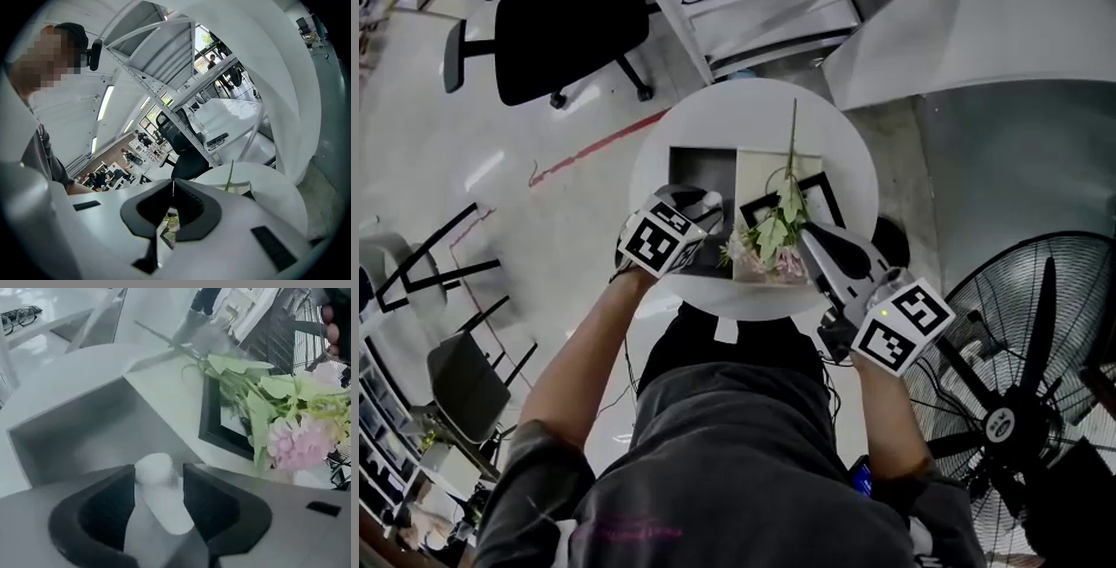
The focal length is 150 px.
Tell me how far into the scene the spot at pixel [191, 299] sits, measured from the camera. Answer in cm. Approx. 35.5 cm
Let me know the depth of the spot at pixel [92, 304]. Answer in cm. Approx. 36.4 cm
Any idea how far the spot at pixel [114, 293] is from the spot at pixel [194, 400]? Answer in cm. Approx. 56.9 cm
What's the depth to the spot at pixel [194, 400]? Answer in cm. Approx. 15.8 cm
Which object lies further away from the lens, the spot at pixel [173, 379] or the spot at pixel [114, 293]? The spot at pixel [114, 293]
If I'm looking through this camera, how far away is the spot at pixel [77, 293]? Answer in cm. Approx. 35.5 cm
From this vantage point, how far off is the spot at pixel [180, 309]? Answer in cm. Approx. 38.9 cm
